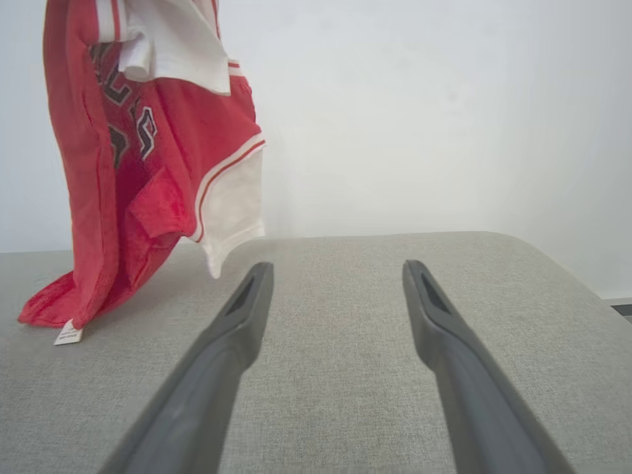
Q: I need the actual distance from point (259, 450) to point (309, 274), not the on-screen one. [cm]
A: I get 22 cm.
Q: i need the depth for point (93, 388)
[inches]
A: Looks like 11 in.
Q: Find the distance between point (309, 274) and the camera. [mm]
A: Roughly 410 mm.
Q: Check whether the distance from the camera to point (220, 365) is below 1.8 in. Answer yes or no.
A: No
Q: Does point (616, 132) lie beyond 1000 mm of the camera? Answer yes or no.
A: No
